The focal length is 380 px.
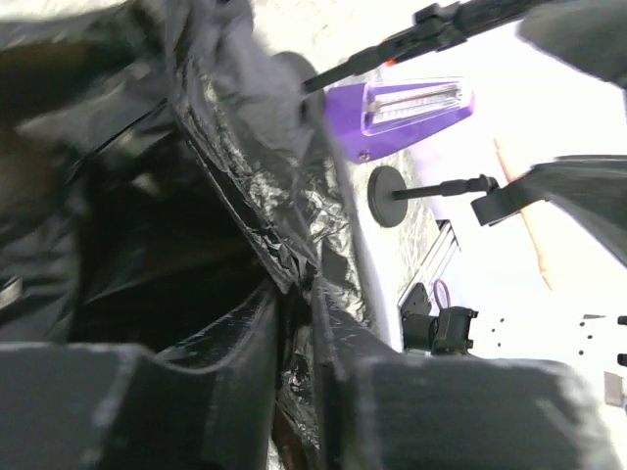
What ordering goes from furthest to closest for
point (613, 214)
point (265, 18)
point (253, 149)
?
point (265, 18)
point (613, 214)
point (253, 149)

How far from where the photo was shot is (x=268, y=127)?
132 mm

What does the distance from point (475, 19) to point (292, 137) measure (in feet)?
1.177

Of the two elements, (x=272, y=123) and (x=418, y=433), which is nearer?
(x=418, y=433)

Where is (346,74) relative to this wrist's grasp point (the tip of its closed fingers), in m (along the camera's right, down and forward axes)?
(0.048, -0.217, 0.318)

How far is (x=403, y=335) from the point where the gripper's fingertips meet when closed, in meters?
0.576

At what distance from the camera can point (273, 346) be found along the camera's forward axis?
122mm

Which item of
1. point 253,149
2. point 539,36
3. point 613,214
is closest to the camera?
point 253,149

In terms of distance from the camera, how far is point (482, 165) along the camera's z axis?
744 millimetres

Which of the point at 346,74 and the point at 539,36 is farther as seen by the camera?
the point at 346,74

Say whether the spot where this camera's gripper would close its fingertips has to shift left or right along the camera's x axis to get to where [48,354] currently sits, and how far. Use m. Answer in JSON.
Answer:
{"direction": "left", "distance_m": 0.018}

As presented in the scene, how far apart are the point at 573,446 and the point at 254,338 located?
66 millimetres

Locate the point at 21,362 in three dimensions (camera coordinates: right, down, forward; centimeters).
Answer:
(-2.6, 1.1, 3.4)

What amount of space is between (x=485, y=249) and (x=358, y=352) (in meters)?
0.871

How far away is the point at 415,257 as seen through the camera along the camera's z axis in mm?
758

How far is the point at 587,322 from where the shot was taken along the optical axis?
467mm

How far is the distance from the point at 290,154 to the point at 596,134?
67.6cm

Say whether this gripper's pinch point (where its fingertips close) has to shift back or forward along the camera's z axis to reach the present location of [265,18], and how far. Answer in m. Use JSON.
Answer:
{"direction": "forward", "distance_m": 0.357}

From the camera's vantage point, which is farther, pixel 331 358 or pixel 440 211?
pixel 440 211

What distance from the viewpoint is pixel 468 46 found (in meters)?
0.633

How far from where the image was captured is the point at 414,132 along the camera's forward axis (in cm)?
53.4

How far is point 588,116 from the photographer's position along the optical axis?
23.62 inches

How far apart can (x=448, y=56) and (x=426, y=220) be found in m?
0.311

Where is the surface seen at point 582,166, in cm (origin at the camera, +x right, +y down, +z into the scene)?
(9.7, -2.5, 13.6)

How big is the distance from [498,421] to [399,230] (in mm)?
704

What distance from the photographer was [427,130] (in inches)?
20.73

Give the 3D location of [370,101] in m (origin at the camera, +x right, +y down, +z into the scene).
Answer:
(0.083, -0.193, 0.543)
